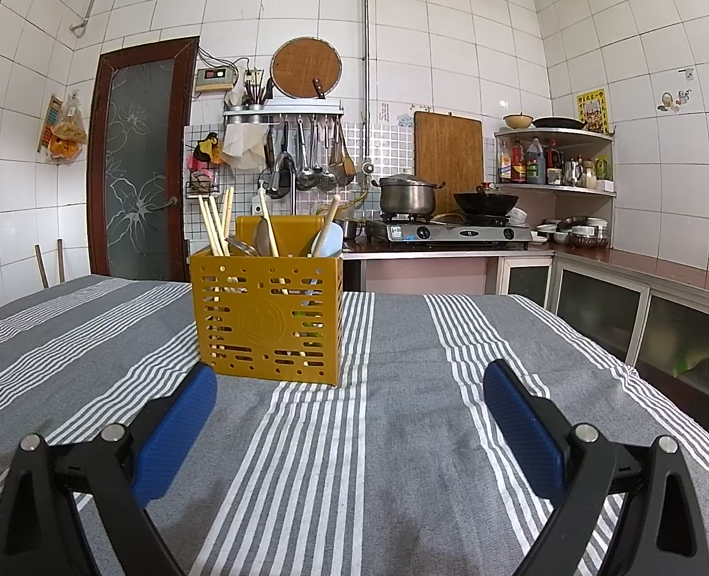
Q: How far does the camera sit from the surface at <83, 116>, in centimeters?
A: 123.1
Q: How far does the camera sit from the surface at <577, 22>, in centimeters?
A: 125.8
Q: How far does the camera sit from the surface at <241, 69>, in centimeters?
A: 136.7
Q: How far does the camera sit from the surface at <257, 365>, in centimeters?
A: 32.7
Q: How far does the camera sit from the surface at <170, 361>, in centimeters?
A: 34.0
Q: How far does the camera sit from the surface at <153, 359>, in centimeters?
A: 33.6
